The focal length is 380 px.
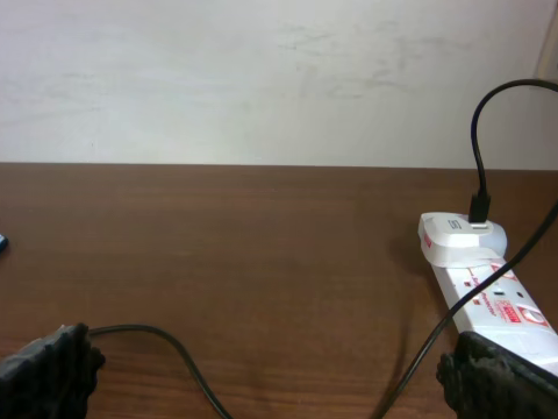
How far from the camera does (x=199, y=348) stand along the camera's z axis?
0.991 ft

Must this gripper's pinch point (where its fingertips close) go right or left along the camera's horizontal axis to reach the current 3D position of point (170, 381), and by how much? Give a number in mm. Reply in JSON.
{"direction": "left", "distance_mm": 79}

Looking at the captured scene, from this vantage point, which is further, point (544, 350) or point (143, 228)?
point (143, 228)

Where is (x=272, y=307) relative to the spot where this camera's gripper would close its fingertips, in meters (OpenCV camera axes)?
(-0.004, 0.054, 0.247)

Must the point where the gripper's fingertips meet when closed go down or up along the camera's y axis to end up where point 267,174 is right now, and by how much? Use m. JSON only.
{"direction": "up", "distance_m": 0.091}

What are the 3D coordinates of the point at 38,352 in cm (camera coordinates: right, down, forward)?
(-4.8, 2.9, 7.5)

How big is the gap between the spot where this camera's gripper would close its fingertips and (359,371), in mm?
216

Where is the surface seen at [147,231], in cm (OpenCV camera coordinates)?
(-16.1, 2.6, 46.0)

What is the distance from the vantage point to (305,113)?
23.01 inches

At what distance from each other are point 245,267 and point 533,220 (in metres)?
0.36

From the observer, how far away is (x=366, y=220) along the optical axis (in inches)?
18.61

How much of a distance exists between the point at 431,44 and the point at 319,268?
363 millimetres

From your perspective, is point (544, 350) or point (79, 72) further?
point (79, 72)

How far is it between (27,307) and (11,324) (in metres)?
0.02

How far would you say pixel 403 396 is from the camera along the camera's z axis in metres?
0.27

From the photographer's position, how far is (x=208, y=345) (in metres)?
0.31

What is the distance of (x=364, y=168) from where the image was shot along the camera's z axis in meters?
0.62

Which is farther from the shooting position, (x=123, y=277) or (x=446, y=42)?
(x=446, y=42)

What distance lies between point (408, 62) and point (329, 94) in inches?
4.69

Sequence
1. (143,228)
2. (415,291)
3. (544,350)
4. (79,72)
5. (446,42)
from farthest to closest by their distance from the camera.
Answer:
(79,72) > (446,42) > (143,228) > (415,291) > (544,350)

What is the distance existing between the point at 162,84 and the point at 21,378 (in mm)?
571

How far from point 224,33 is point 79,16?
0.21 meters

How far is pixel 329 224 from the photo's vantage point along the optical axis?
468 mm

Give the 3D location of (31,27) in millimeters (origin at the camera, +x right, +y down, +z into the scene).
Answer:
(-366, -269, 548)

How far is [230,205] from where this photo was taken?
51.1 centimetres

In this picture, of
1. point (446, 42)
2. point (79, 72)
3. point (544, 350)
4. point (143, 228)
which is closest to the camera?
point (544, 350)

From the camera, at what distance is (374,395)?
10.45 inches
